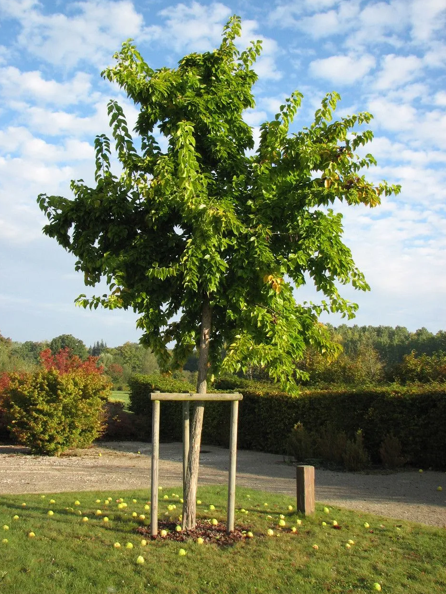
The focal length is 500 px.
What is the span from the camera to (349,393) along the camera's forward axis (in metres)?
13.0

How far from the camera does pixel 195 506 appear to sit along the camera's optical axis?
5983 millimetres

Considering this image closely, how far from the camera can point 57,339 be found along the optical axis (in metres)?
76.0

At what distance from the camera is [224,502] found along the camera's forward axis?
7.74m

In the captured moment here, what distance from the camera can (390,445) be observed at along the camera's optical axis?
39.0 feet

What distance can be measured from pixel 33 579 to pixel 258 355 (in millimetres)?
2965

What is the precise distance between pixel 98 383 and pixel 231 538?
9.43m

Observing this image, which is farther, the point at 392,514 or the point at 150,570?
the point at 392,514

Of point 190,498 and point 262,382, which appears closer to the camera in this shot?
point 190,498

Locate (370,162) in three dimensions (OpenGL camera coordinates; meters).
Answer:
(1.81, 1.65, -6.21)

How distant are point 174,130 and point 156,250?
4.80 ft

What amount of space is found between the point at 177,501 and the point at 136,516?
130 cm

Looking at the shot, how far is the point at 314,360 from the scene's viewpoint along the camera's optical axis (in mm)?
24944

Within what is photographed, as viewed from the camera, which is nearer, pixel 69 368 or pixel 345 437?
pixel 345 437

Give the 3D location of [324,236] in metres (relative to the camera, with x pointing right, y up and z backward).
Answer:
(1.14, 0.68, -5.70)

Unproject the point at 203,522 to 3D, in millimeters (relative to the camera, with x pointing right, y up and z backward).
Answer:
(-243, -2829, -6327)

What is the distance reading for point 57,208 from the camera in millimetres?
6384

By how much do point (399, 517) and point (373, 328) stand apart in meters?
72.2

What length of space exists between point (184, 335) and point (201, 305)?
17.0 inches

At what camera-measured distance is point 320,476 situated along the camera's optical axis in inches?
438

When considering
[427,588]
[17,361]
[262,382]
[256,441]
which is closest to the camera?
[427,588]

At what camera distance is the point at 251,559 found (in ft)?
16.6

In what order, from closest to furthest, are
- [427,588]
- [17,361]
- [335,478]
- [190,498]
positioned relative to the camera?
[427,588] → [190,498] → [335,478] → [17,361]
